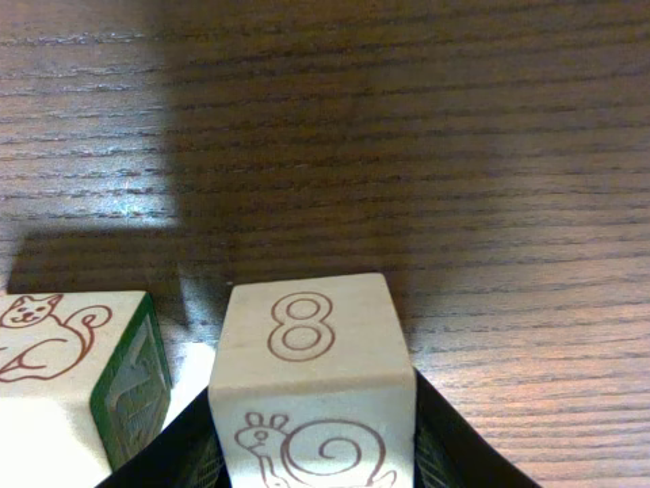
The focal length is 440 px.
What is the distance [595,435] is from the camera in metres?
0.115

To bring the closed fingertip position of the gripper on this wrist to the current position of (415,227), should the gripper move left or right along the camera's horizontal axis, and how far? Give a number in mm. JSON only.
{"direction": "right", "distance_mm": 20}

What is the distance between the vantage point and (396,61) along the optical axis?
0.072 m

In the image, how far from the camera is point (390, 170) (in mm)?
80

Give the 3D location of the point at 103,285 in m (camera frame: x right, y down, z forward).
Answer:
(-0.045, 0.008, 0.087)

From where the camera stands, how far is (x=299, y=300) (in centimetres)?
8.3

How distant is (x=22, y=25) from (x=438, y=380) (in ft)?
0.346

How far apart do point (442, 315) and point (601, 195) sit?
38 mm

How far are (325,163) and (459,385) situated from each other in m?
0.063

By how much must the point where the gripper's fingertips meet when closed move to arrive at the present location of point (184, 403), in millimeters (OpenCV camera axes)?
(-30, 3, 7)

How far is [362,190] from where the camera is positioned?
0.267 ft

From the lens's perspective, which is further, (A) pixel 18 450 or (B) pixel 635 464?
(B) pixel 635 464

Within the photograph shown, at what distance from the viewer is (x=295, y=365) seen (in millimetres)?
68

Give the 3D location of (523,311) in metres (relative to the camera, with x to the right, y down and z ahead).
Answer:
(0.043, 0.014, 0.096)

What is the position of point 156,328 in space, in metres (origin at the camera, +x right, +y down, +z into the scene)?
(-0.035, 0.018, 0.091)

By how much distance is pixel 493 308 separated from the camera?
95 mm

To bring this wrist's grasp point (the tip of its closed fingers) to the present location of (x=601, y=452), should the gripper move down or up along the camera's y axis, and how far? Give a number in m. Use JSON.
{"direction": "down", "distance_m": 0.021}

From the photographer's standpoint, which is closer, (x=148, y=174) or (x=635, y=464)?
(x=148, y=174)

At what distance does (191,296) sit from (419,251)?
4.7 cm

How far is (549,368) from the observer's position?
10.3cm

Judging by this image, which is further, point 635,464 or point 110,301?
point 635,464

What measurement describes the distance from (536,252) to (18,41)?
0.100 metres

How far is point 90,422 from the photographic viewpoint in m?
0.064

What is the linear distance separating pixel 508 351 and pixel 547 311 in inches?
0.50

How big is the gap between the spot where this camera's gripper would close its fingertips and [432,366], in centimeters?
2.9
